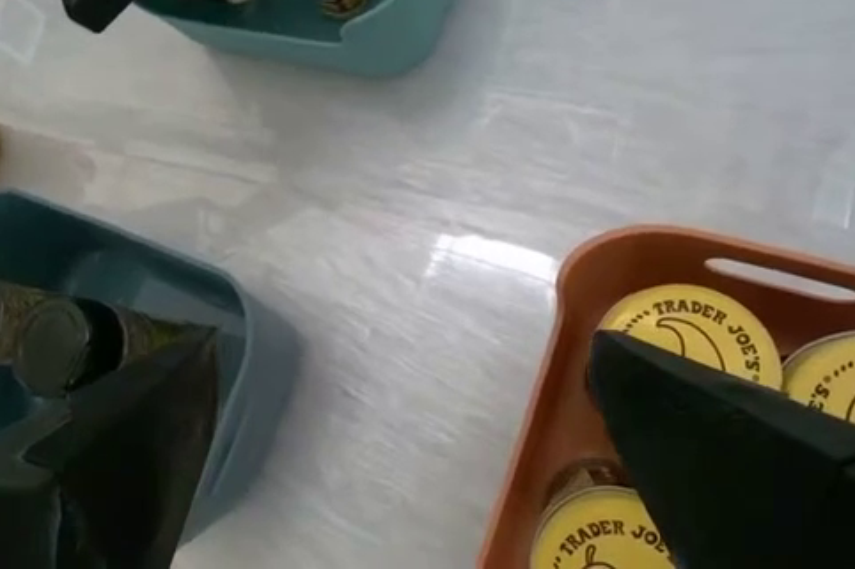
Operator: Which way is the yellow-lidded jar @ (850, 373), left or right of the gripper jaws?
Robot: From what I can see, right.
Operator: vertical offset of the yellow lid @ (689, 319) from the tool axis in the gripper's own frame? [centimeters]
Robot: The gripper's vertical error to the yellow lid @ (689, 319), expressed in its own frame, is 2.1 cm down.
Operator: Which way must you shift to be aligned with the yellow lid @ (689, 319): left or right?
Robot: Right!
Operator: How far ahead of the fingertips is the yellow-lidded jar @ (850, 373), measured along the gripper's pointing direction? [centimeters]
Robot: About 3.7 cm.
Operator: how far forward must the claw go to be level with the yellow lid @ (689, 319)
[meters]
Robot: Approximately 0.054 m.
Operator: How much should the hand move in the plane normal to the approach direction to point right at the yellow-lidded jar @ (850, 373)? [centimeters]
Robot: Move the gripper 12.4 cm to the right and 2.9 cm down.
